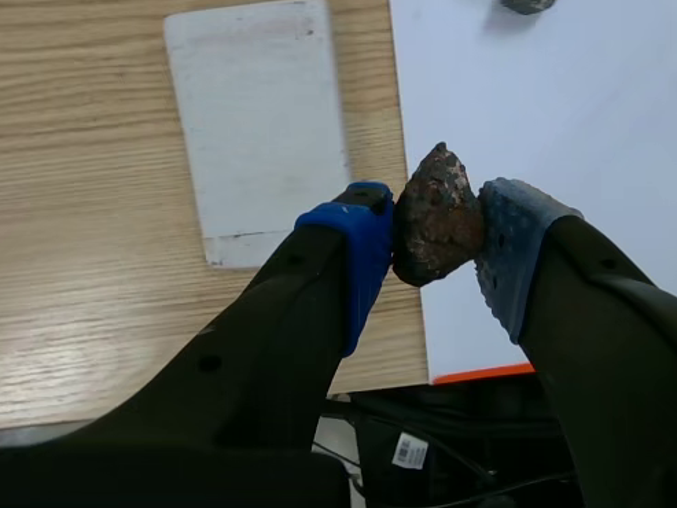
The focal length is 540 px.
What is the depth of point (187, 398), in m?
0.07
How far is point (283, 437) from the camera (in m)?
0.09
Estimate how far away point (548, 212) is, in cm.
10.7
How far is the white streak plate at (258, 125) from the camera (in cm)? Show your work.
Physical span ~ 5.9 cm
Edge pixels: (185, 144), (342, 124)
Apparent span = sqrt((342 - 185)**2 + (144 - 124)**2) = 158 px
Depth = focal length * physical span / apparent span = 540 * 5.9 / 158 = 20.2 cm
